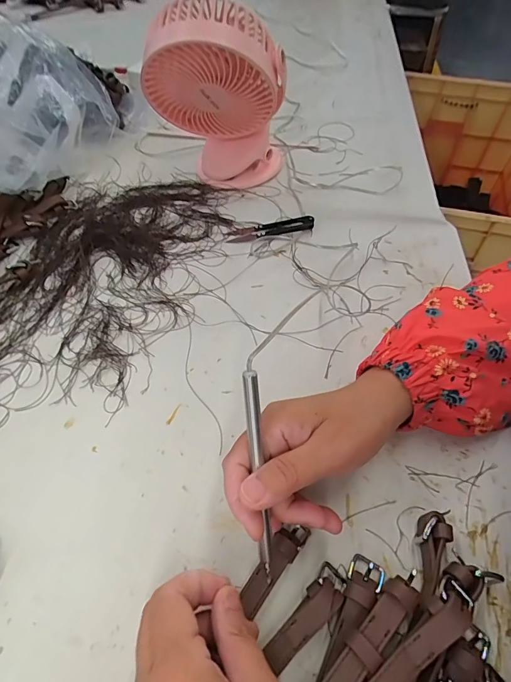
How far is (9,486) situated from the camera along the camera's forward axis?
0.294 metres

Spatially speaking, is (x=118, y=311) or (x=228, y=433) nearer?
(x=228, y=433)

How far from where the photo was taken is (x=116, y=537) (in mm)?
275

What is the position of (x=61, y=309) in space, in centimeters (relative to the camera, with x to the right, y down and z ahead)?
(-19.0, -3.1, 38.5)

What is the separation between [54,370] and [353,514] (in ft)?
0.900

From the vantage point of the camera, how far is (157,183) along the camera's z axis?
1.571 feet

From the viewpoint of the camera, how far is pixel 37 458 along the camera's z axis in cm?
30.7

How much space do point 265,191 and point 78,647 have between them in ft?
1.484

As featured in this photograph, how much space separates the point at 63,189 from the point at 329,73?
492 mm

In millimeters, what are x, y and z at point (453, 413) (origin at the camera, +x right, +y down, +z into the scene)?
(140, 51, 278)

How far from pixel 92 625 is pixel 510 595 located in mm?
267

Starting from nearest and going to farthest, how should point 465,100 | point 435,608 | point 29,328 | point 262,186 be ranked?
point 435,608 → point 29,328 → point 262,186 → point 465,100

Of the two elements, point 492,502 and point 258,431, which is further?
point 492,502

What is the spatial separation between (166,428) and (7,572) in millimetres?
138

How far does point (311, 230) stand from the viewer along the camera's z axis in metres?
0.450

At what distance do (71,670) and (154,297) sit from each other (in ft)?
0.946

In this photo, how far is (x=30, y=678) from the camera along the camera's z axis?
0.232 metres

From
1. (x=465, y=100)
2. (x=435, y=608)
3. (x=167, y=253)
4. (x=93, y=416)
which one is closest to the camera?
(x=435, y=608)

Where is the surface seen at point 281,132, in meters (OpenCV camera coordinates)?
(0.036, -0.285, 0.535)

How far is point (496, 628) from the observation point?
0.796 feet

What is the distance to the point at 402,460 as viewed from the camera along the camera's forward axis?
305 millimetres

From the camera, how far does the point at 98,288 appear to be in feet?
1.314

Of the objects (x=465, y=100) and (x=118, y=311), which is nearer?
(x=118, y=311)
